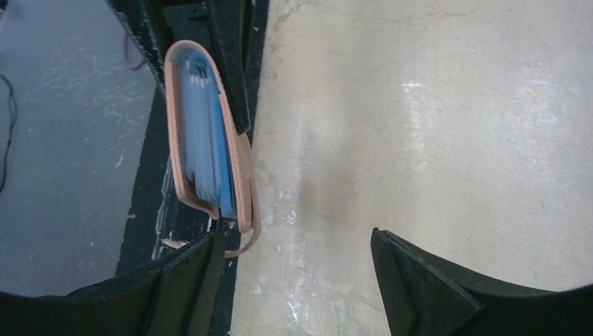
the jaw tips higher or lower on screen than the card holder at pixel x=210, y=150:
lower
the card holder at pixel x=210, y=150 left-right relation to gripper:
left
